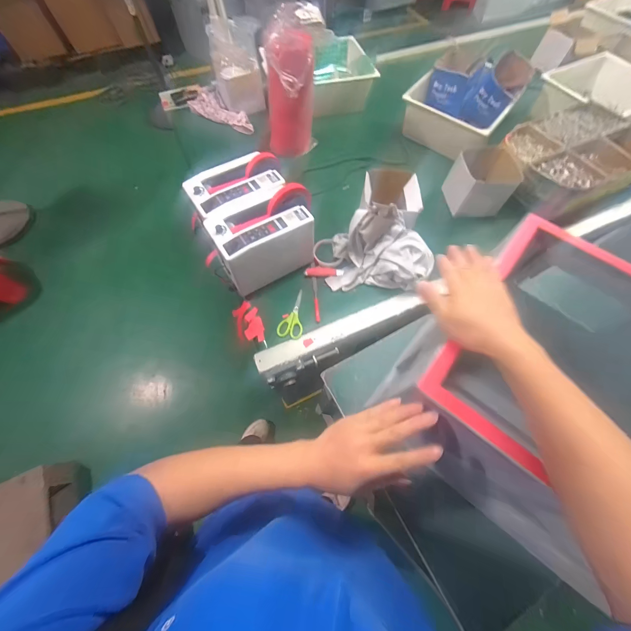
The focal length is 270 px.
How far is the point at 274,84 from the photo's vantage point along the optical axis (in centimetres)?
68.5

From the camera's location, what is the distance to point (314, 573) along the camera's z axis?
0.224 meters

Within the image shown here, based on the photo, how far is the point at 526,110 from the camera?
0.963 meters

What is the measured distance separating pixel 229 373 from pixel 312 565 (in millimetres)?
1315

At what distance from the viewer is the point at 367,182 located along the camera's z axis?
2.222 ft

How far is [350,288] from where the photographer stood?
664 mm

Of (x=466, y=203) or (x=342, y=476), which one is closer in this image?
(x=342, y=476)

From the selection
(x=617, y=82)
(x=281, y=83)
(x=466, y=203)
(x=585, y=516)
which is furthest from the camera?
(x=617, y=82)

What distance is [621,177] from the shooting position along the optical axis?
2.269ft

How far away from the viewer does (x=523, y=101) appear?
96.1 centimetres

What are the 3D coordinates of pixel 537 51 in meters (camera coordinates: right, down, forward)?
(0.899, -1.069, 1.082)

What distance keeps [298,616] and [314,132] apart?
1063 millimetres

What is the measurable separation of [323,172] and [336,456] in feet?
2.816

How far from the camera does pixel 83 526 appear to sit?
0.228 metres

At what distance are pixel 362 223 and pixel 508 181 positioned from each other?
423 millimetres

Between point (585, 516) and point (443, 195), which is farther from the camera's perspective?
point (443, 195)

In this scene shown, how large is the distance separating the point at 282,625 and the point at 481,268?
1.209 ft

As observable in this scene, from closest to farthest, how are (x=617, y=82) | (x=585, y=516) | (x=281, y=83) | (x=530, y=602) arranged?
(x=585, y=516) → (x=530, y=602) → (x=281, y=83) → (x=617, y=82)

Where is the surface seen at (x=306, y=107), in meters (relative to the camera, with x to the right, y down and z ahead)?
(-0.024, -0.581, 0.744)

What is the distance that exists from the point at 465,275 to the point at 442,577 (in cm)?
50.8

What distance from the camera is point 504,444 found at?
24.8 centimetres

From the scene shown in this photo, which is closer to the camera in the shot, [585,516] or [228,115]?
[585,516]

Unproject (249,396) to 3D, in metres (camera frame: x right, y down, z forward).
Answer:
(-0.358, 0.438, 1.444)
